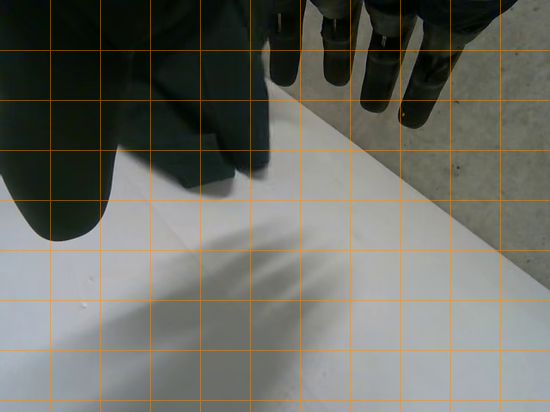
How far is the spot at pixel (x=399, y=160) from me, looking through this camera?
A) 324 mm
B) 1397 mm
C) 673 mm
C)
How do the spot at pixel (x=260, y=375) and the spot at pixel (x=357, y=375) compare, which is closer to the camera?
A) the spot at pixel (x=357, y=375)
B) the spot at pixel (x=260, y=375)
B)
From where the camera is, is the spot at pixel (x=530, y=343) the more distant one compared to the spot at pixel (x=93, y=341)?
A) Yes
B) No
A)
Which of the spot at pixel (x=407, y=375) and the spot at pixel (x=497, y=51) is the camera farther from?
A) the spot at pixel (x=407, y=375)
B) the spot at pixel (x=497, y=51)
B)
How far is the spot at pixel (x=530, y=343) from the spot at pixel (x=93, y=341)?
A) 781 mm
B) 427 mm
B)
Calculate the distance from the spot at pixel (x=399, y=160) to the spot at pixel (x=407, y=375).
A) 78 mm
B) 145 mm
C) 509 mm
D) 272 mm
C)
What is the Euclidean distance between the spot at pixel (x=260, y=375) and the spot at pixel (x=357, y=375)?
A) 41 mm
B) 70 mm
B)
